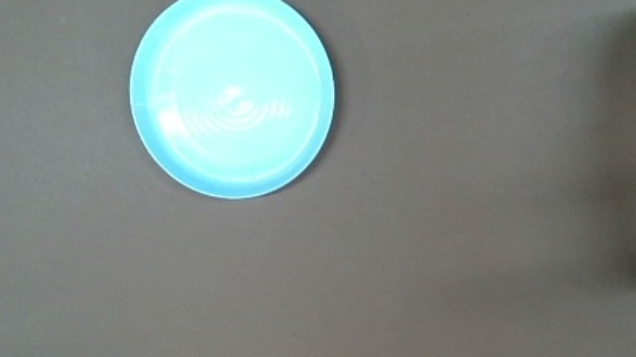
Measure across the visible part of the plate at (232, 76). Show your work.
Actual size ≈ 18.4 cm
Edge pixels: (130, 92), (333, 92)
Size in the image = 333 - 130 = 203 px
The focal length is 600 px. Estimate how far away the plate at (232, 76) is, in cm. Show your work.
Distance = focal length × actual size / size in the image = 600 × 18.4 / 203 = 54.4 cm
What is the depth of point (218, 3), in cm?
52.9
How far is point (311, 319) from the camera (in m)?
0.588
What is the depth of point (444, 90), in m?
0.546
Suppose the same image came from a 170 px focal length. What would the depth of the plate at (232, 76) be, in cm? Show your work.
Distance = focal length × actual size / size in the image = 170 × 18.4 / 203 = 15.4 cm
